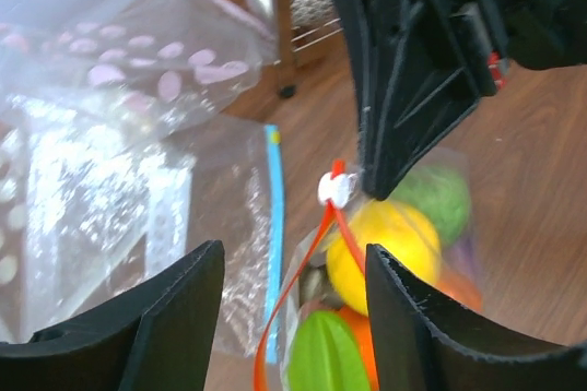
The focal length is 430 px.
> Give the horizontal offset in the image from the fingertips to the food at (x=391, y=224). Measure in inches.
Looks like 2.2 in to the right.
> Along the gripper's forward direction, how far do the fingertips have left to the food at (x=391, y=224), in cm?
8.2 cm ahead.
